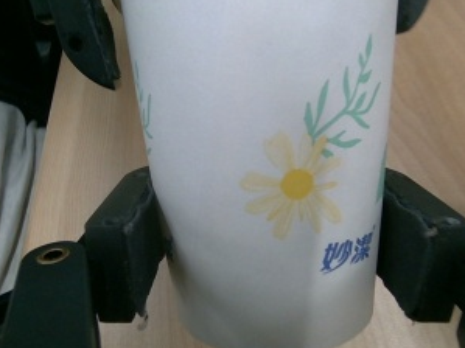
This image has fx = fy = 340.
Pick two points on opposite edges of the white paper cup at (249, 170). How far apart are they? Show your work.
True size ~ 5.2 cm
Endpoints: (151, 170), (383, 170)
Size in the image = 383 - 151 = 232 px
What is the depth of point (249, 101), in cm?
6.1
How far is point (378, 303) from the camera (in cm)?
16.0
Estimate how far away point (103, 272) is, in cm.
6.8
